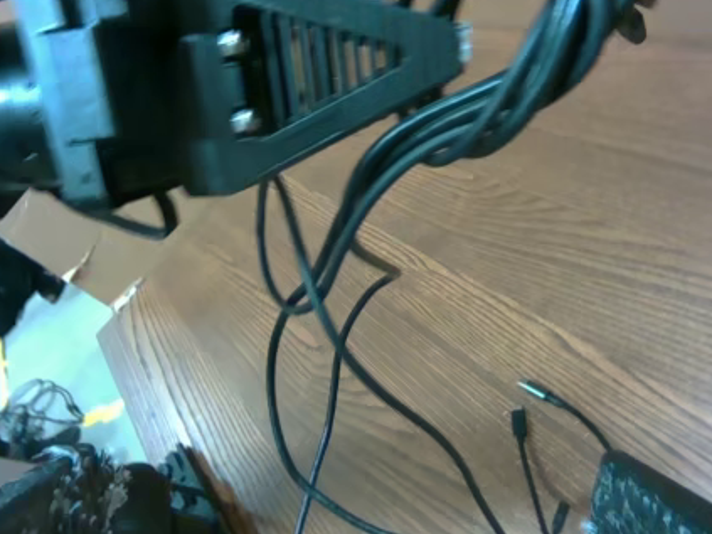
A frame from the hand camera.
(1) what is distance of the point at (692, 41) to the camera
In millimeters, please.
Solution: Somewhere near 615 millimeters.
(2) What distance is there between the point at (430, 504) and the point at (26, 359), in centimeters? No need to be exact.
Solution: That's roughly 331 centimeters.
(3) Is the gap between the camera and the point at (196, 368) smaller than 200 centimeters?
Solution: yep
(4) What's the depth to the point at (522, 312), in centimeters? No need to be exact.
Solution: Its depth is about 54 centimeters.
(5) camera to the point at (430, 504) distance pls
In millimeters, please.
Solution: Roughly 477 millimeters.
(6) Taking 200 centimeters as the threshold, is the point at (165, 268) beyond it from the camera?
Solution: nope
